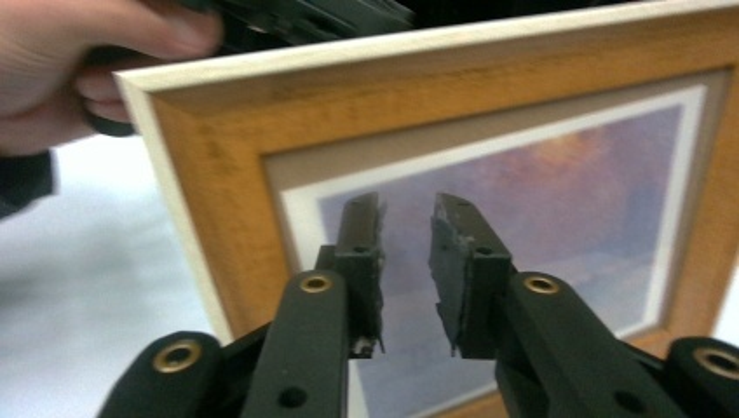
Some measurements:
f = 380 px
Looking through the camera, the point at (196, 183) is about 10.8 cm away.
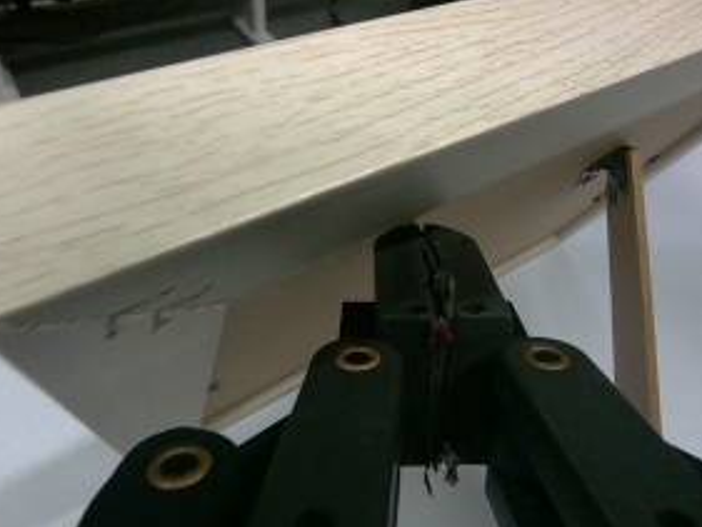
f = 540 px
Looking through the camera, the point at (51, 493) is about 20.9 cm away.
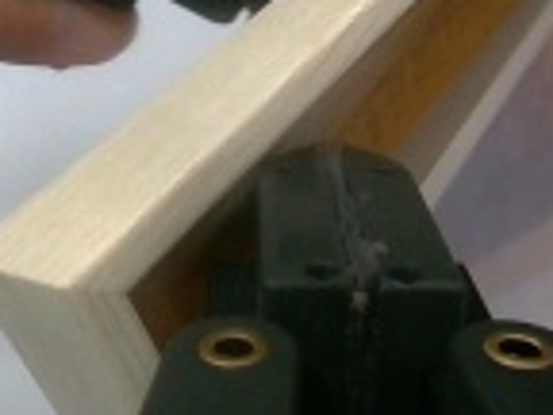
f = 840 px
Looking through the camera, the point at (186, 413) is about 6.4 cm away.
